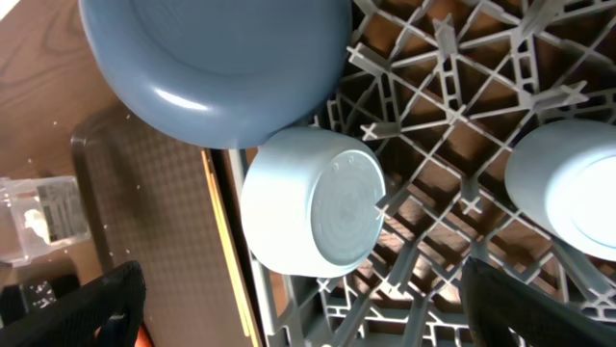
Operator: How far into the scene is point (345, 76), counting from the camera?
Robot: About 28.9 cm.
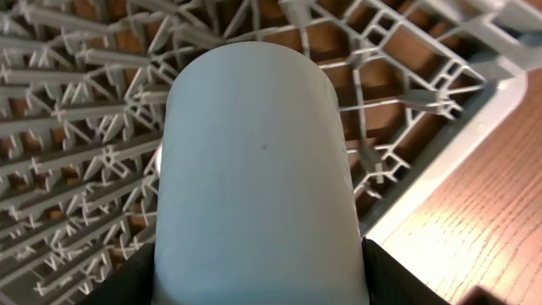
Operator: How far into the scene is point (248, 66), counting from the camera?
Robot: About 9.7 cm.
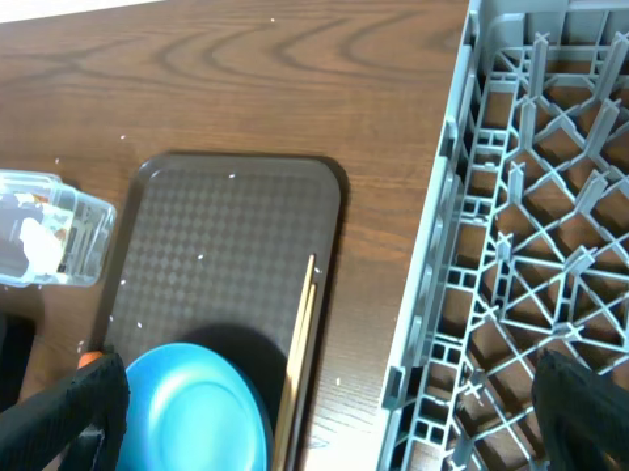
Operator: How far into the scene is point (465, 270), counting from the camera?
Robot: About 37.0 cm.
